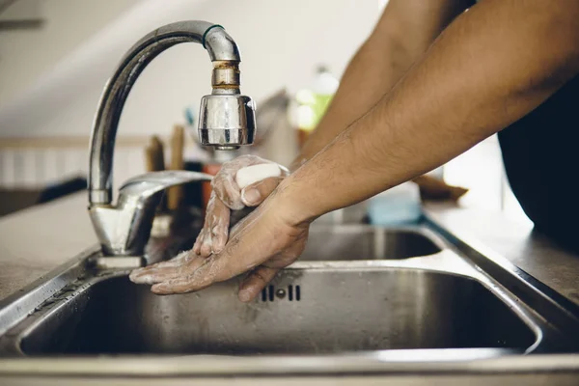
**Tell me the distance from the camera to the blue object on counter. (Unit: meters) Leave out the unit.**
1.50

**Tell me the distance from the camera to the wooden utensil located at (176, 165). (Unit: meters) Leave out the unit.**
1.55

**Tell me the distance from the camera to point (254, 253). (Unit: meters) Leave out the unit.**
1.08

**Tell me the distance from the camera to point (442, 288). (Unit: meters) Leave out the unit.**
1.15

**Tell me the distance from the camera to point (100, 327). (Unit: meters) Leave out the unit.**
1.12

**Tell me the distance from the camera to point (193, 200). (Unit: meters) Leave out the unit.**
1.60

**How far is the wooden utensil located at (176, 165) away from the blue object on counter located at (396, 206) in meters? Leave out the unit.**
0.38

